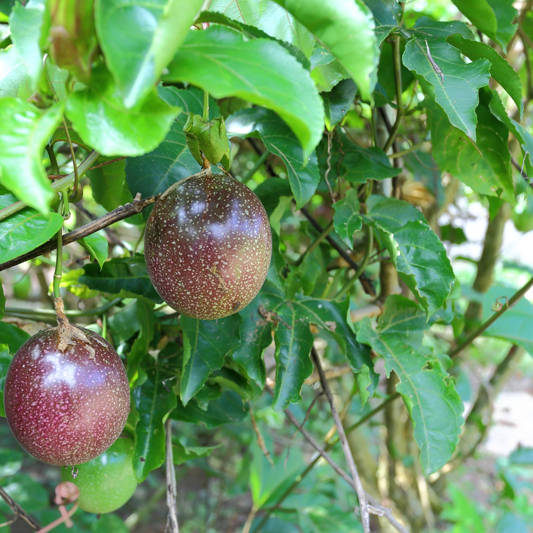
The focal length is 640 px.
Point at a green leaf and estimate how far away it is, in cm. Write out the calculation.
Pixel: (417, 379)
Edge pixels: (387, 298), (447, 459)
Size in pixels = √((447 - 387)² + (459 - 298)²) = 172 px
Actual size ≈ 9.9 cm
Distance from the camera = focal length · actual size / size in pixels = 640 · 9.9 / 172 = 36.8 cm
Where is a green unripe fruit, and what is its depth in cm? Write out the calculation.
Pixel: (105, 479)
Edge pixels: (80, 508), (133, 443)
Size in pixels = √((133 - 80)² + (508 - 443)²) = 84 px
Actual size ≈ 4.9 cm
Distance from the camera = focal length · actual size / size in pixels = 640 · 4.9 / 84 = 37.3 cm
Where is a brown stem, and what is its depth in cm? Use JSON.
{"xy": [51, 244], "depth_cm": 28.8}
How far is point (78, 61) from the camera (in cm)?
20.6
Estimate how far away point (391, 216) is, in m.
0.399
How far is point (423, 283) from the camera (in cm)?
34.8
